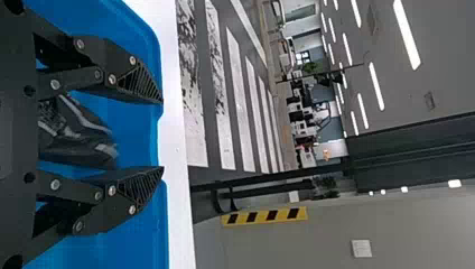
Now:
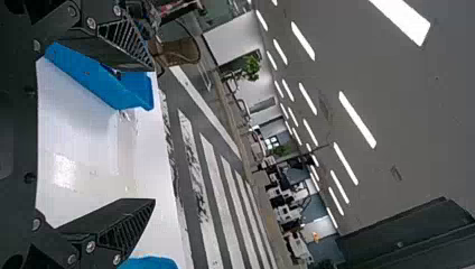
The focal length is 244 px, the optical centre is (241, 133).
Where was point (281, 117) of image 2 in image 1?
[319, 30]
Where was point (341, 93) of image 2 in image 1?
[397, 1]
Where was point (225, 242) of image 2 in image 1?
[238, 137]
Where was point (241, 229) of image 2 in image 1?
[256, 130]
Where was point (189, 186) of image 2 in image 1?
[209, 77]
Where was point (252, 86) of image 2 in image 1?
out of view
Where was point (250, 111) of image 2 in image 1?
[285, 18]
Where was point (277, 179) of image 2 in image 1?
[300, 95]
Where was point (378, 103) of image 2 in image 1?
[440, 13]
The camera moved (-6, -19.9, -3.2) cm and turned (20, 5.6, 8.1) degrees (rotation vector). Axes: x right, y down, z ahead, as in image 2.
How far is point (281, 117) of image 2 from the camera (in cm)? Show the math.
Match in image 1: (319, 30)
Lens distortion: small
With the camera's turn undone = (319, 30) rotated by (-20, -5.6, -8.1) degrees = (280, 115)
Shift in y = 115 - 117 = -2 px, too small to triangulate
Depth ≈ 823.8 cm
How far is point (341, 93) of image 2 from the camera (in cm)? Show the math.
Match in image 1: (397, 1)
Lens distortion: small
With the camera's turn undone = (397, 1) rotated by (-20, -5.6, -8.1) degrees = (338, 85)
Shift in y = 85 - 93 = -8 px, too small to triangulate
Depth ≈ 483.2 cm
